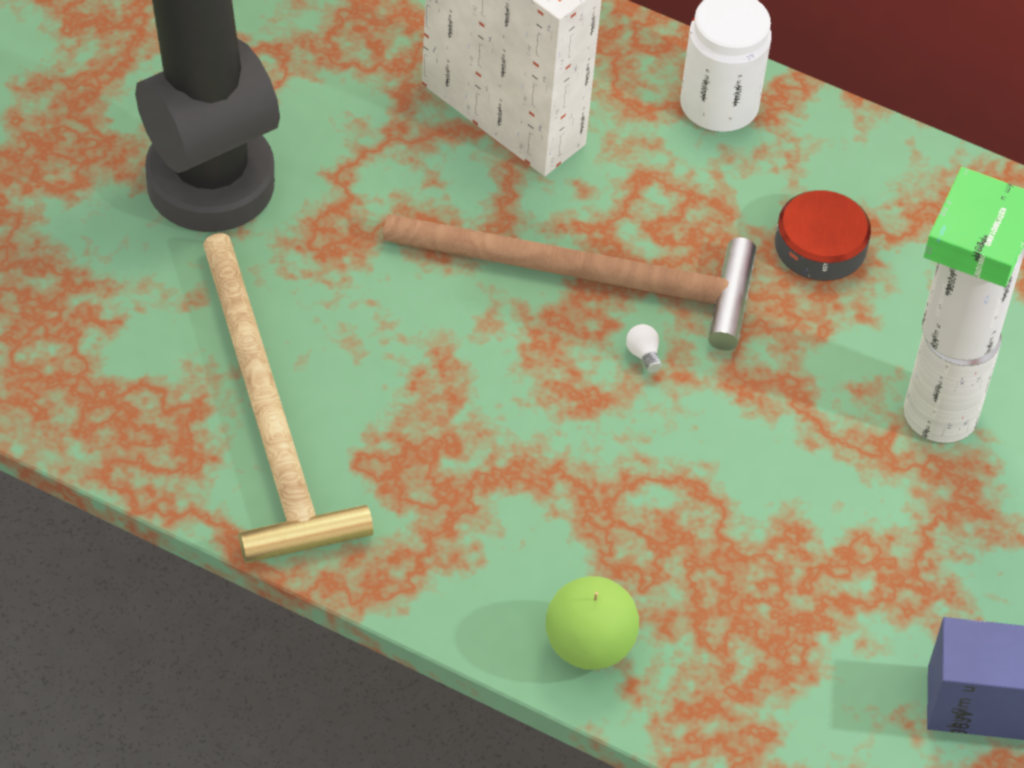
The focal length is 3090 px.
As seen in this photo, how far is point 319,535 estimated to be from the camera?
259.5 centimetres

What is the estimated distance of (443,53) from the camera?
2.87 metres

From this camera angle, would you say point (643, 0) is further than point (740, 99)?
Yes

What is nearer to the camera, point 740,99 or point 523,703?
point 523,703

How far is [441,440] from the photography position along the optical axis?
8.811ft

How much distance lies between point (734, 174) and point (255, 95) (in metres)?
0.46

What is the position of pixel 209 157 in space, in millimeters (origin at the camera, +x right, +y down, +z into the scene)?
(-268, -200, 2738)

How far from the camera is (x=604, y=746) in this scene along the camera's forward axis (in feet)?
8.26

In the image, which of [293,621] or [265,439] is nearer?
[265,439]

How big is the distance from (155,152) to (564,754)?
995mm

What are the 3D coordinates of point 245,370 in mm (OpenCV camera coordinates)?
(-232, -12, 2694)

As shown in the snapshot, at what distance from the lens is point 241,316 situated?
2.72m

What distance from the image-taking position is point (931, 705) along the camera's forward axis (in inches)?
99.42

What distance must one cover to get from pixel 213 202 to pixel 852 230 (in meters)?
0.58

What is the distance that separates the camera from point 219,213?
9.135ft

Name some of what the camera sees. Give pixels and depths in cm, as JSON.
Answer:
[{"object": "can", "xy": [947, 393], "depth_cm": 265.0}, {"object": "jar", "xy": [725, 63], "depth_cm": 283.0}]

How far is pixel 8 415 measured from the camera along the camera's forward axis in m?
2.68

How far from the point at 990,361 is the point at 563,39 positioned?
0.47 m
